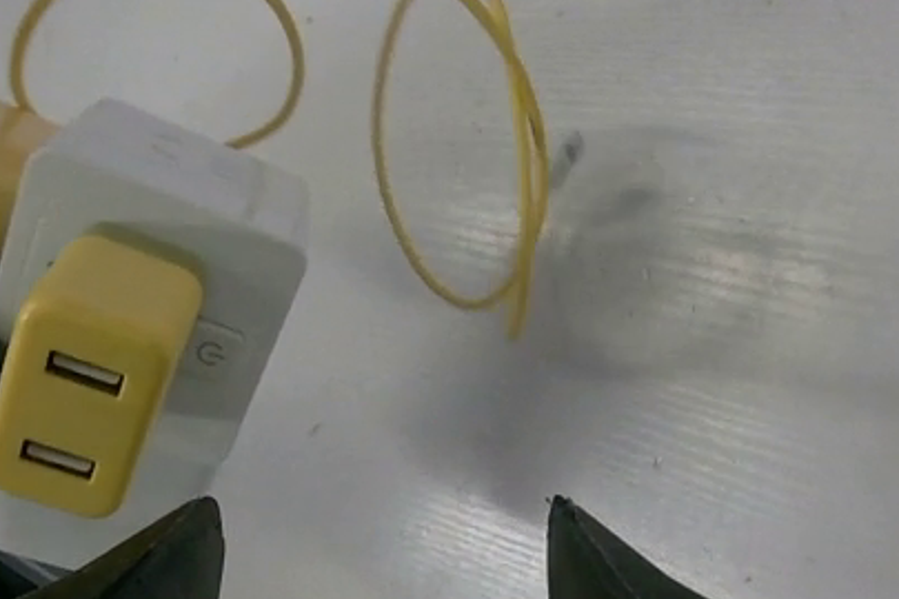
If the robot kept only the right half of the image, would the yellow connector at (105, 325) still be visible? no
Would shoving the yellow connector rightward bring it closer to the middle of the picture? yes
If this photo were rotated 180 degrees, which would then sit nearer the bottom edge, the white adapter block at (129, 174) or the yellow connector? the white adapter block
